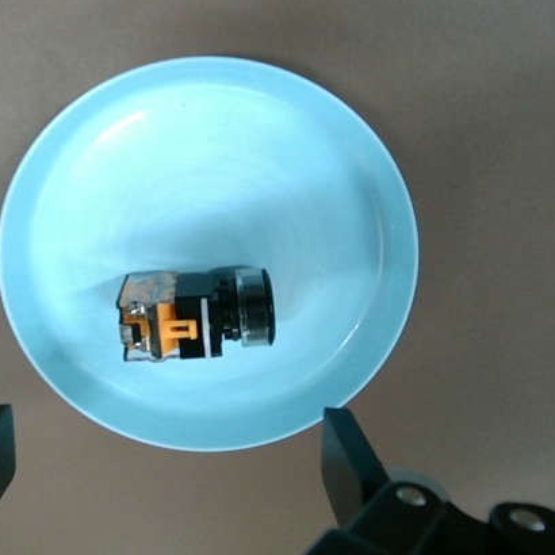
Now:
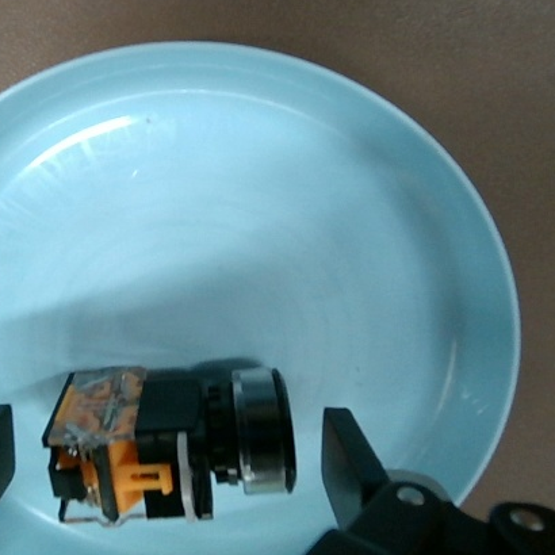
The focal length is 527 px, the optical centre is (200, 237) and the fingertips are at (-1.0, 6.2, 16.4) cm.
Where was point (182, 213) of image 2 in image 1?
[204, 165]
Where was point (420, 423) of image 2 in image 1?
[359, 309]
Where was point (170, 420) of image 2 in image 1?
[196, 291]
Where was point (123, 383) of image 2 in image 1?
[163, 279]
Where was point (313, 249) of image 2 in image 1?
[290, 192]
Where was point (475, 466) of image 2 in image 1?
[391, 335]
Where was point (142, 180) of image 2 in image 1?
[178, 144]
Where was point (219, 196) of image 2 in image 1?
[229, 155]
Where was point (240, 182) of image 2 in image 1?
[242, 146]
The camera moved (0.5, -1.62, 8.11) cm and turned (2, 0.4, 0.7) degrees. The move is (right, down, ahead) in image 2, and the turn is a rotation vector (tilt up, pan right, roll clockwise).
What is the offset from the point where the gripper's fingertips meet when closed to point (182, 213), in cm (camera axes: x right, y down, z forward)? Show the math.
Match in image 1: (204, 165)
Lens distortion: small
With the camera's turn undone = (204, 165) rotated by (-2, -0.4, -0.7) degrees = (200, 184)
Disparity in y = 184 - 213 = -29 px
Pixels from centre = 184 - 237 = -53 px
Depth = (focal length × move down - pixels from centre × move ahead) / disparity = (527 × (-1.62) - (-53) × 8.11) / (-29) = (-853.74 - (-429.83)) / (-29) = -423.91 / (-29) = 14.6 cm
Right of the camera = (x - centre x) × depth / focal length = (182 - 200) × 14.6 / 527 = -0.5 cm
Down from the camera = (y - centre y) × depth / focal length = (213 - 237) × 14.6 / 527 = -0.7 cm
Offset = (right, down, depth) - fingertips = (-0.5, -0.7, 14.6) - (-1.0, 6.2, 16.4) = (0.5, -6.9, -1.8) cm
Between the fingers? no
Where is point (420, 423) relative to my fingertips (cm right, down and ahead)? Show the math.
Match in image 1: (359, 309)
Lens distortion: small
With the camera's turn undone = (359, 309) rotated by (-2, -0.4, -0.7) degrees = (357, 326)
Disparity in y = 326 - 423 = -97 px
Pixels from centre = 326 - 237 = 89 px
Depth = (focal length × move down - pixels from centre × move ahead) / disparity = (527 × (-1.62) - 89 × 8.11) / (-97) = (-853.74 - 721.79) / (-97) = -1575.53 / (-97) = 16.2 cm
Right of the camera = (x - centre x) × depth / focal length = (420 - 200) × 16.2 / 527 = 6.8 cm
Down from the camera = (y - centre y) × depth / focal length = (423 - 237) × 16.2 / 527 = 5.7 cm
Offset = (right, down, depth) - fingertips = (6.8, 5.7, 16.2) - (-1.0, 6.2, 16.4) = (7.8, -0.5, -0.2) cm
Between the fingers? no
